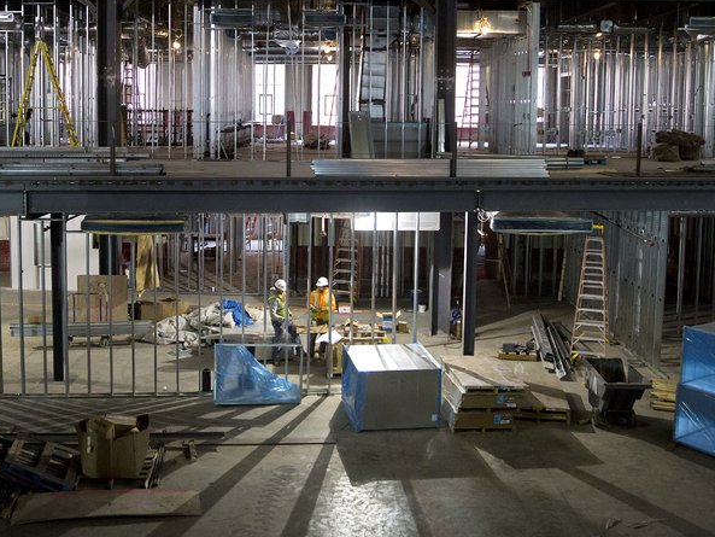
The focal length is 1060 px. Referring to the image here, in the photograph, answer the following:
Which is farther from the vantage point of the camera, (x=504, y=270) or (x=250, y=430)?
(x=504, y=270)

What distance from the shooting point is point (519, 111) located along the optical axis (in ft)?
78.2

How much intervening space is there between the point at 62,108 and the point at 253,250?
10.3m

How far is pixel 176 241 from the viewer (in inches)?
725

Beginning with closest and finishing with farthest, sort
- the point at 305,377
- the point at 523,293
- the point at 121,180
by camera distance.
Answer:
1. the point at 121,180
2. the point at 305,377
3. the point at 523,293

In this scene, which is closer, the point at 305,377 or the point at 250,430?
the point at 250,430

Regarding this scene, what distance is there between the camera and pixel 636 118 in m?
27.2

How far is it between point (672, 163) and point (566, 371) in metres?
6.51

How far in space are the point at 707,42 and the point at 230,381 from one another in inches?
645

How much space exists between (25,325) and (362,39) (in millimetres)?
9516

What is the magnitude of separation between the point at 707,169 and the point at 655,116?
8794 mm

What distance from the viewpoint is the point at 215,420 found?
1495cm

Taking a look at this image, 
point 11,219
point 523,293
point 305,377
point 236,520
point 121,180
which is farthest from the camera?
point 523,293

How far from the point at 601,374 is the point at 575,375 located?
2.09m

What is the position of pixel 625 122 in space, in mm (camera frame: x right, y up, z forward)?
(6910, 3767, 27377)

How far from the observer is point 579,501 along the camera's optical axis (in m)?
12.1

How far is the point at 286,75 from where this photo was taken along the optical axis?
2338 centimetres

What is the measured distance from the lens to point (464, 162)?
15943 millimetres

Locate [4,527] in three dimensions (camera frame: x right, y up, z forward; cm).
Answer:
(-372, -273, 1108)

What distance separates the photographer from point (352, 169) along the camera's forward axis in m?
15.6

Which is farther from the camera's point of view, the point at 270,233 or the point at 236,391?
the point at 270,233

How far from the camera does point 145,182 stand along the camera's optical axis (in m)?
14.5

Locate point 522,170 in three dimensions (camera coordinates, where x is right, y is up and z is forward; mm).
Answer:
(2455, 1452, 15745)
